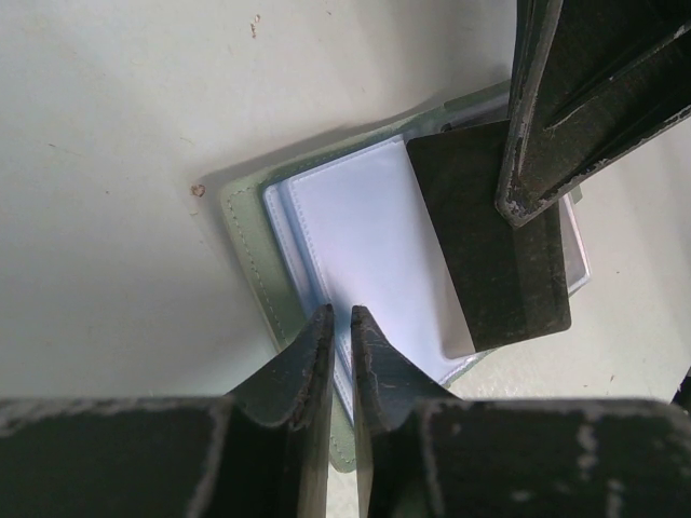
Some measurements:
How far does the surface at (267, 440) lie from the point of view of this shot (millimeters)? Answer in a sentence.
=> The distance between the lens and the surface at (267, 440) is 44 millimeters.
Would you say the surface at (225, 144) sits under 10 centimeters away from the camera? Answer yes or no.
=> no
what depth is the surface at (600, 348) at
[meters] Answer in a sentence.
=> From the viewpoint of this photo, the surface at (600, 348) is 0.246 meters away.
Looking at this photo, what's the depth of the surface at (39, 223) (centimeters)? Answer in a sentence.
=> The depth of the surface at (39, 223) is 11.8 centimeters.
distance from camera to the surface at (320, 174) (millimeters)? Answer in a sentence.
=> The surface at (320, 174) sits 153 millimeters from the camera.
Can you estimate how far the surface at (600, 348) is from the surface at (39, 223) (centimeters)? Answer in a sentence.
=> In the real scene, the surface at (39, 223) and the surface at (600, 348) are separated by 25.6 centimeters, point to point.
